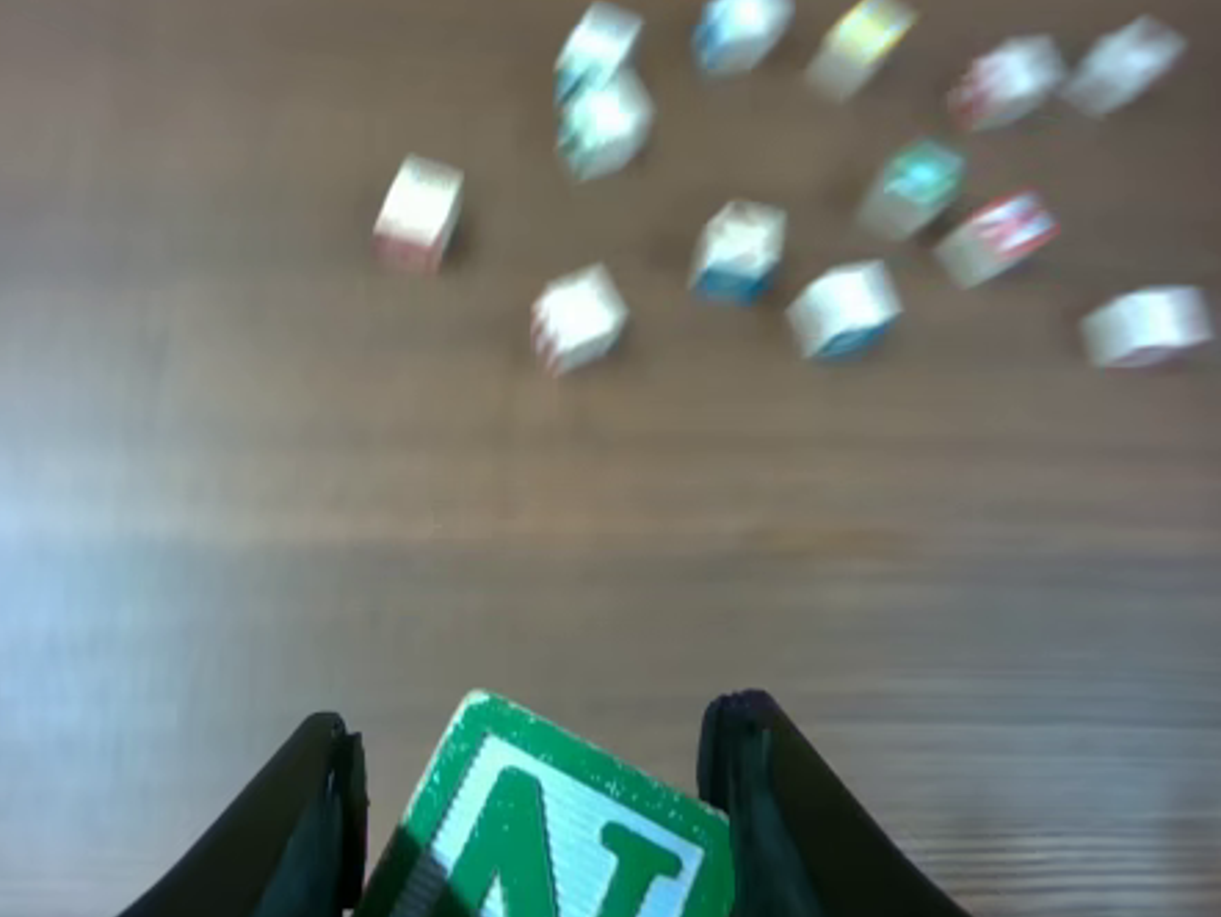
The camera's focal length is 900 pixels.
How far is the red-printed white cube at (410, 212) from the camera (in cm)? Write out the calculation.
Physical size: about 3.5 cm
Edge pixels: (384, 202), (454, 229)
Size in the image = sqrt((454 - 384)^2 + (229 - 202)^2) = 75 px
Distance from the camera = focal length * physical size / size in the image = 900 * 3.5 / 75 = 42.0 cm
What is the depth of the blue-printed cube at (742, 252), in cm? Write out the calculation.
Physical size: about 3.9 cm
Edge pixels: (699, 242), (777, 260)
Size in the image = sqrt((777 - 699)^2 + (260 - 242)^2) = 80 px
Distance from the camera = focal length * physical size / size in the image = 900 * 3.9 / 80 = 43.9 cm
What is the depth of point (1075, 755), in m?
0.399
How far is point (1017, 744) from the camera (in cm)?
39.8
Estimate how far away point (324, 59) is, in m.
0.481
